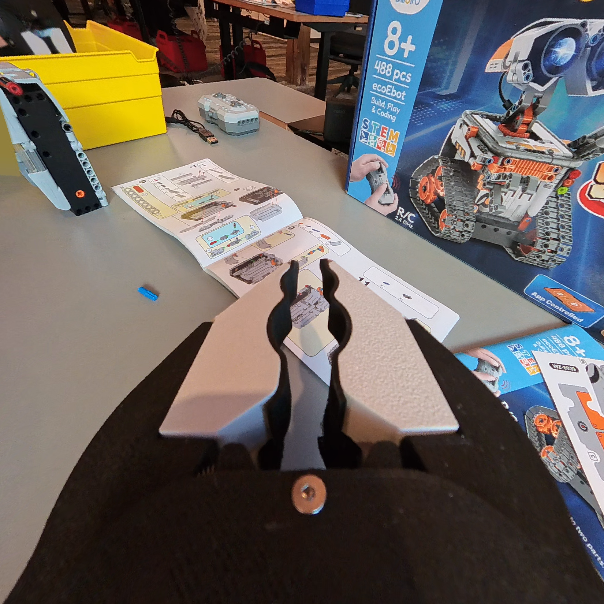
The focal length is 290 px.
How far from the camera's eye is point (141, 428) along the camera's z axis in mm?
68

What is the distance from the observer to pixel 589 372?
210mm

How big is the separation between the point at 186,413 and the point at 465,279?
0.278 meters

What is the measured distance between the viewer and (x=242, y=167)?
389mm

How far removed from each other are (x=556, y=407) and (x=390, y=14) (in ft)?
1.046

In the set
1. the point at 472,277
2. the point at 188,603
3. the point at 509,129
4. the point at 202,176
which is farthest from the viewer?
the point at 202,176

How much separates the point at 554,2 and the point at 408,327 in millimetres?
225

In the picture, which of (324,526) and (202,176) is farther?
(202,176)

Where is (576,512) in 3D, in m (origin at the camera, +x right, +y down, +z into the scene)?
(0.146, 0.112, 0.157)

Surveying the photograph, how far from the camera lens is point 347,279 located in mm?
116

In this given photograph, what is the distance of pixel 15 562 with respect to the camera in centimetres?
13.9

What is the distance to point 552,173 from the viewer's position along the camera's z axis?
198mm

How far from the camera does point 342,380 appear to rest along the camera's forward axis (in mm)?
76

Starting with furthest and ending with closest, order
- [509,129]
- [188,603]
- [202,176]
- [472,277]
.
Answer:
[202,176]
[472,277]
[509,129]
[188,603]

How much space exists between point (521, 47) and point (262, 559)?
0.928 ft

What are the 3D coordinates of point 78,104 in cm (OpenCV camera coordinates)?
(-26.5, -23.6, 35.0)

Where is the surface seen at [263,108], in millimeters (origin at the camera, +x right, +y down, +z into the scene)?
(-74, -373, 550)

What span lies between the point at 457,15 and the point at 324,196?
19.5cm

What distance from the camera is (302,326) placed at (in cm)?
22.5

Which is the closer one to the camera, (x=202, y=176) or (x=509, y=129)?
(x=509, y=129)

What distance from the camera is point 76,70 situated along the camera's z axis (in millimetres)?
329

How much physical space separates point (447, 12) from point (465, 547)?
29.7 centimetres

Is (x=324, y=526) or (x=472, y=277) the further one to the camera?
(x=472, y=277)
